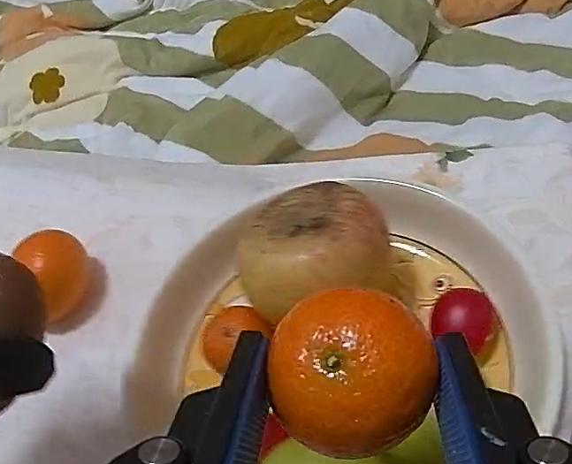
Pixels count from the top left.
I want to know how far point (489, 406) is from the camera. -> The camera is 8.7 centimetres from point (489, 406).
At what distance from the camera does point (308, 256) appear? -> It's roughly 22.4 centimetres from the lens.
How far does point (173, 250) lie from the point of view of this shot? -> 33.2 centimetres from the camera.
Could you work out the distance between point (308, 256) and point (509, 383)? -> The distance is about 10.9 centimetres.
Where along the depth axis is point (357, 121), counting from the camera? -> About 62.1 centimetres.
